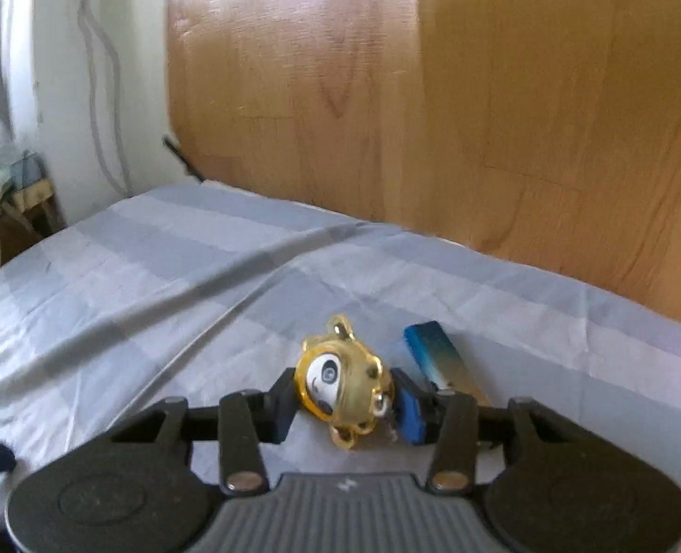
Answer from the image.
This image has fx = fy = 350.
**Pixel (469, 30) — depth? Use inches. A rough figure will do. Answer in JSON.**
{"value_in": 7}

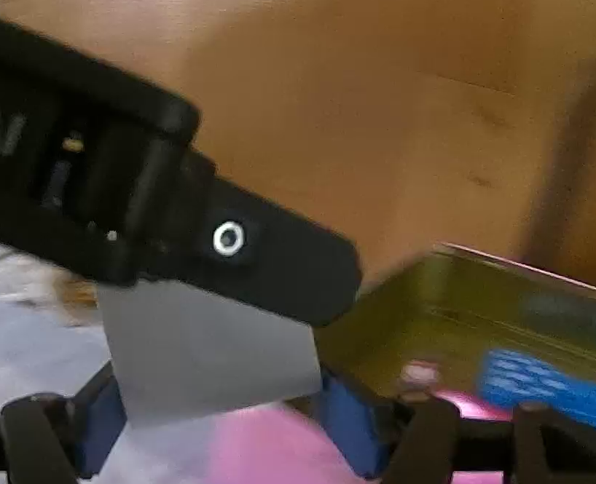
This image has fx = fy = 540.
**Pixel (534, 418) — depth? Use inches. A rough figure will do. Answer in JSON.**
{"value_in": 3}

